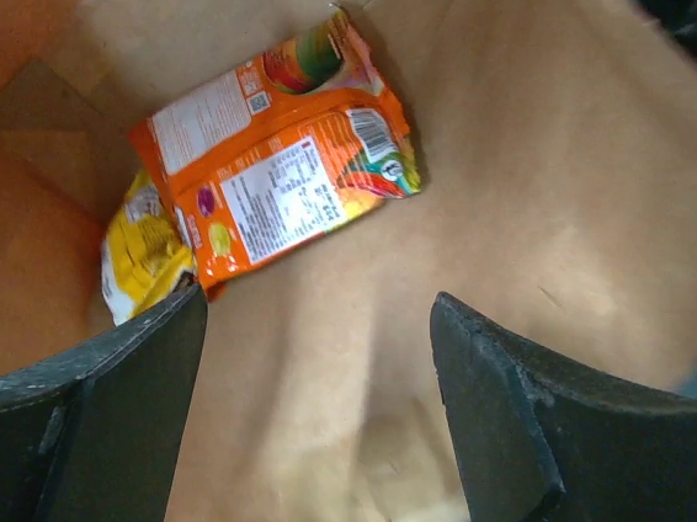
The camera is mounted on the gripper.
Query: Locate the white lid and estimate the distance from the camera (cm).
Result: This photo doesn't show any white lid.
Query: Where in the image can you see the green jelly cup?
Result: There isn't a green jelly cup in this view.
Query: What side-to-side motion aligns the claw with the yellow packet at (139, 252)? Reply in plain English.
Result: Probably 10.3cm to the left.
Query: Locate an orange packet with one point.
Result: (275, 172)
